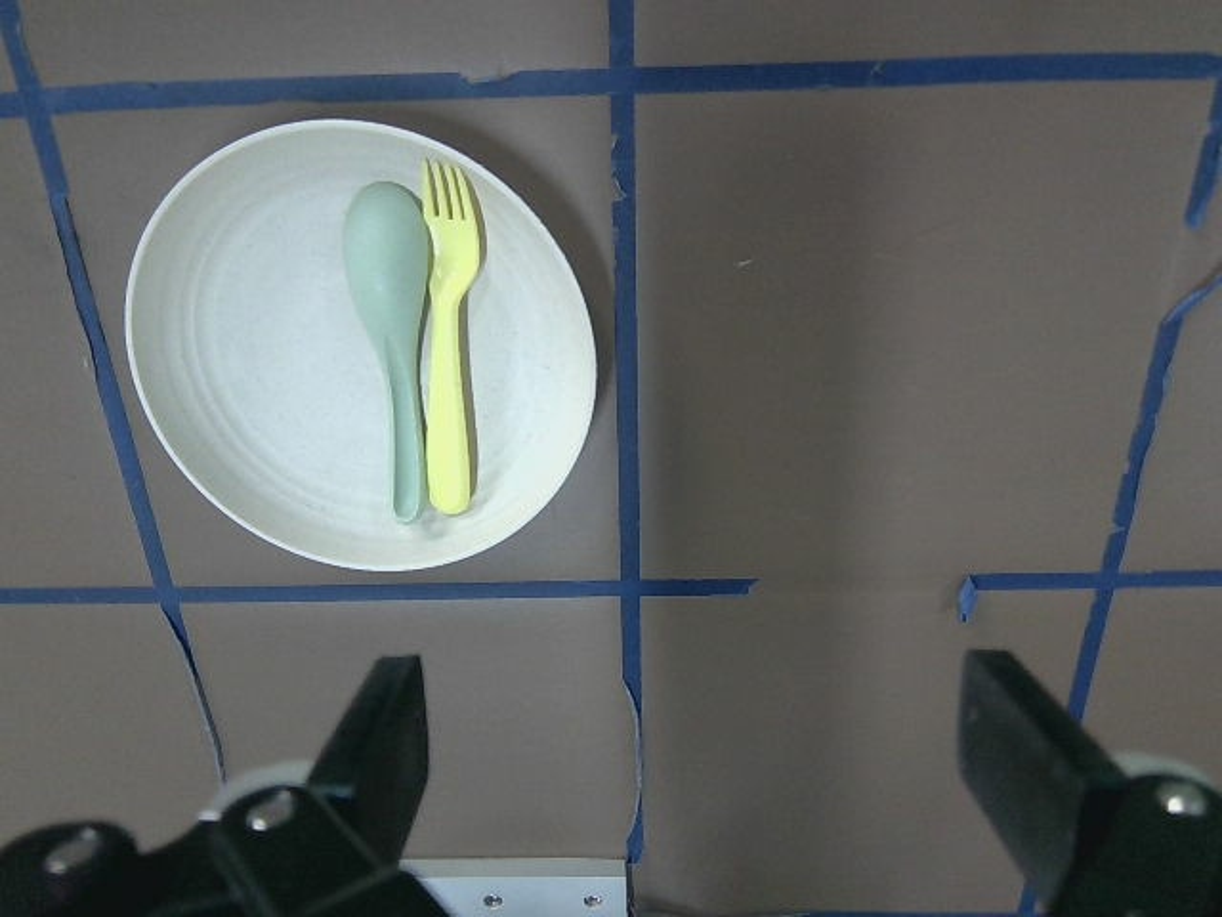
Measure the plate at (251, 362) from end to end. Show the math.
Actual span ≈ 19.7 cm
Endpoints: (126, 345), (594, 345)
Span in the image = 594 − 126 = 468 px
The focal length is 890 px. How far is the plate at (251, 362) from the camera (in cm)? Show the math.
Depth = focal length × actual span ÷ span in the image = 890 × 19.7 ÷ 468 = 37.5 cm
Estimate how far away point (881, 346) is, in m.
0.399
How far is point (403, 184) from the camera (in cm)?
36.6
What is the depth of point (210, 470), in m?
0.403
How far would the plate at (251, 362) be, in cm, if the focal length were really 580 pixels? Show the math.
Depth = focal length × actual span ÷ span in the image = 580 × 19.7 ÷ 468 = 24.4 cm
